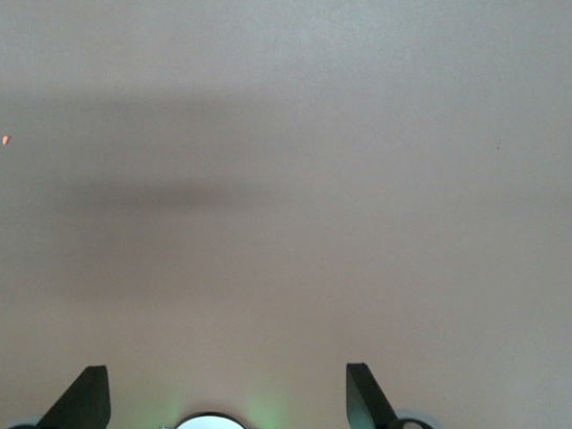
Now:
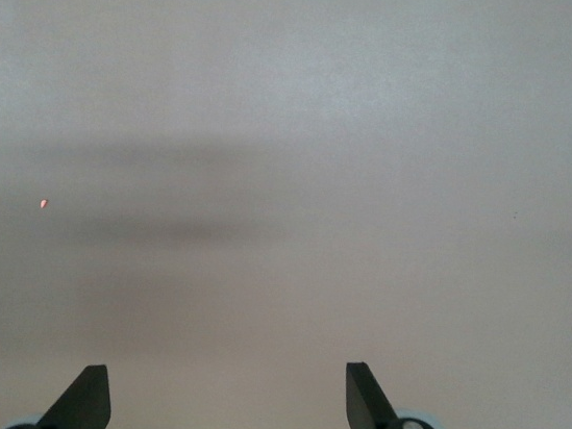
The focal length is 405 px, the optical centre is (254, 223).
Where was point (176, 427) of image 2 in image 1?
[160, 364]
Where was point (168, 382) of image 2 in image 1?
[150, 321]
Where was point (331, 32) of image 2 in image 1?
out of view
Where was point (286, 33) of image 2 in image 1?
out of view
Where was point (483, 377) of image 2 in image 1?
[460, 308]
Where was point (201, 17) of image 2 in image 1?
out of view
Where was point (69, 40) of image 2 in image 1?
out of view
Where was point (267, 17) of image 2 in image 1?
out of view
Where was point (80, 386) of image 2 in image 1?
on the gripper
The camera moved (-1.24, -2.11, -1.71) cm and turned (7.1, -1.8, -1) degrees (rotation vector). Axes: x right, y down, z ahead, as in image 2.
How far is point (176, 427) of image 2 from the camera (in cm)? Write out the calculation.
Same point in image 1: (160, 364)
Lens distortion: small
With the camera's turn undone = (160, 364) rotated by (-7.1, 1.8, 1) degrees = (166, 420)
Disparity in x = 166 - 176 = -10 px
Pixels from centre = 166 - 254 = -88 px
Depth = (focal length * move right - pixels from centre * move ahead) / disparity = (405 * (-1.24) - (-88) * (-1.71)) / (-10) = (-502.2 - 150.48) / (-10) = -652.68 / (-10) = 65.3 cm
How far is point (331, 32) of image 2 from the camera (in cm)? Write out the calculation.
Same point in image 1: out of view, so can't triangulate
Depth ≈ 49.8 cm
